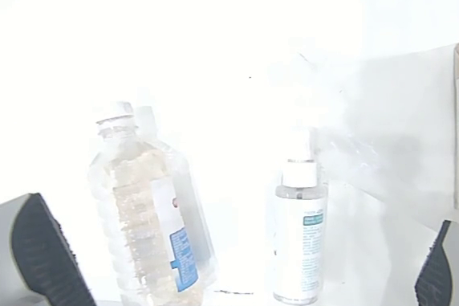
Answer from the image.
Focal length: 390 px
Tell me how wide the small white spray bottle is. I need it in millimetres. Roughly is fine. 40
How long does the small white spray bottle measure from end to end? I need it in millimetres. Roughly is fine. 142
